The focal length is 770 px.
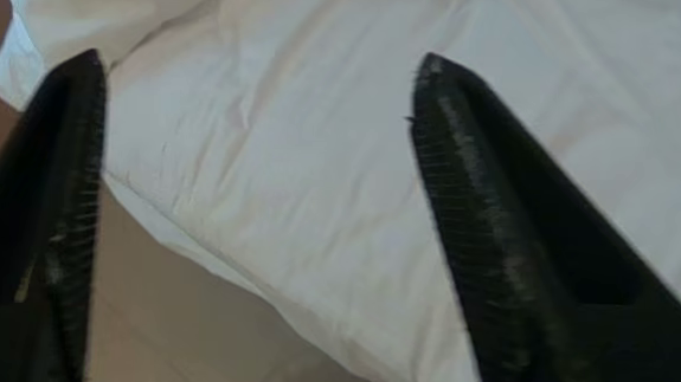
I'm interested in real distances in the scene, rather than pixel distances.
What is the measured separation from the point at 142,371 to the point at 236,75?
980 mm

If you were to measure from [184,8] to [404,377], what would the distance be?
1.466 feet

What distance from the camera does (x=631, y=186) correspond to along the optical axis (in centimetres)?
47.8

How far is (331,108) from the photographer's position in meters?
0.634

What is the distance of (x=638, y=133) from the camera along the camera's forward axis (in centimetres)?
48.4

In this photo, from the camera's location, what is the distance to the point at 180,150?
0.744 metres

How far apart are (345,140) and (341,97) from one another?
0.136 ft

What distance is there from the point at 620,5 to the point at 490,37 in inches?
4.19

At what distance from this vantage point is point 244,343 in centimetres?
138.8

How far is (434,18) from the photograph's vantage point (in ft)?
1.988

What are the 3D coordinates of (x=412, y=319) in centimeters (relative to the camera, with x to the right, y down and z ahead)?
(4.5, 8.5, 54.2)

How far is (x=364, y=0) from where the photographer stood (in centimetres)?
65.5

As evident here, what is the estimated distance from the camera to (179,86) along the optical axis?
0.768 m

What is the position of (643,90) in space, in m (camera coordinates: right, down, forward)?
(0.175, -0.061, 0.486)

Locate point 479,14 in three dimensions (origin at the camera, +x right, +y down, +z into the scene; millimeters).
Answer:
(100, -132, 583)

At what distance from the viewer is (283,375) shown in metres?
1.315
